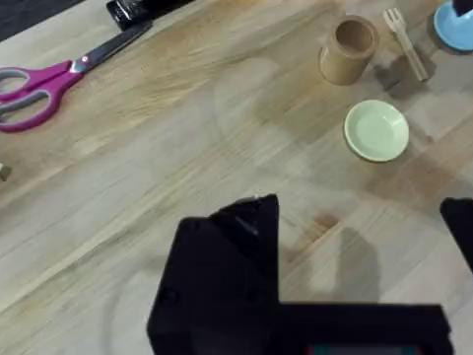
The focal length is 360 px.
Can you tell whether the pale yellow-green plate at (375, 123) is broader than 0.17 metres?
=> no
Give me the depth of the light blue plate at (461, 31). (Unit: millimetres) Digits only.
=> 492
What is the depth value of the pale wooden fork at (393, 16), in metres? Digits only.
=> 0.487
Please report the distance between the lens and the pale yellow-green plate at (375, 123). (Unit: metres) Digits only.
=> 0.439
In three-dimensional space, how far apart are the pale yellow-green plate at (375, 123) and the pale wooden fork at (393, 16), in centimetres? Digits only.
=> 16.5
